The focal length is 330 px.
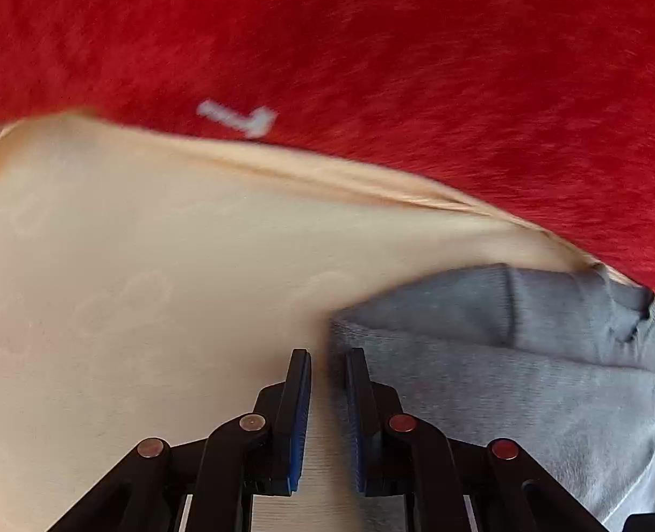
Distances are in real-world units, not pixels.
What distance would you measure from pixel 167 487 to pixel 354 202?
0.165 metres

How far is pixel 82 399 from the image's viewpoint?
0.380 feet

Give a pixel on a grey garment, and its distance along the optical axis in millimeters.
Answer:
[512, 362], 178 millimeters

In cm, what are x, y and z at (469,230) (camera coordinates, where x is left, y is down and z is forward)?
(-9.5, -2.4, 20.6)

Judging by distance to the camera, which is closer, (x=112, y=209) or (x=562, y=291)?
(x=112, y=209)

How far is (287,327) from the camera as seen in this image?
0.159 metres

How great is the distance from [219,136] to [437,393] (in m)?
0.178

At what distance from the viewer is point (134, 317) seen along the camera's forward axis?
0.445 feet

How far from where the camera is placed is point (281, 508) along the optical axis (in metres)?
0.125

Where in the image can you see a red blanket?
(326,14)

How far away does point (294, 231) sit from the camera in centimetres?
17.2

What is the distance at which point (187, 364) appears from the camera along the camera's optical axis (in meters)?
0.139

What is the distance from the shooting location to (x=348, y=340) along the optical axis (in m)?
0.161

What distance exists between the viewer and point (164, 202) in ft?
0.500

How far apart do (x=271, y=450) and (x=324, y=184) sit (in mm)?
143

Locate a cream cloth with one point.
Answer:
[111,282]

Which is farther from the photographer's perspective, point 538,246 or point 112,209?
point 538,246

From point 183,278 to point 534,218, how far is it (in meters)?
0.225

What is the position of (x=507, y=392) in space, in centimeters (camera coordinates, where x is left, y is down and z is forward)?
(-11.1, 7.7, 17.2)

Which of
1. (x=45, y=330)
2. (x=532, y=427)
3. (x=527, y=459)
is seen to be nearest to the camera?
(x=527, y=459)
